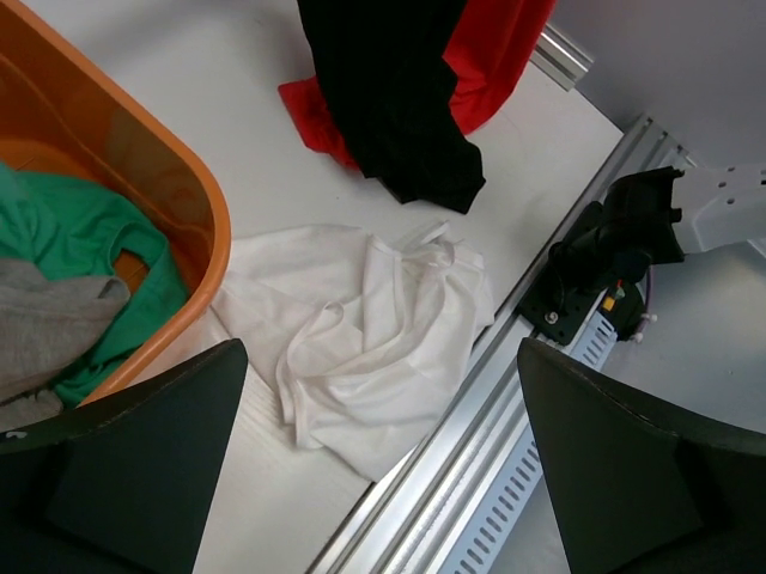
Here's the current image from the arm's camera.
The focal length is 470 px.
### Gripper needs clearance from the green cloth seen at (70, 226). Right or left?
right

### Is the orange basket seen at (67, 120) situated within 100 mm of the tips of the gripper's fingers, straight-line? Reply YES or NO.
NO

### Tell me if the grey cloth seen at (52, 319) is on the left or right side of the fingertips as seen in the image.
left

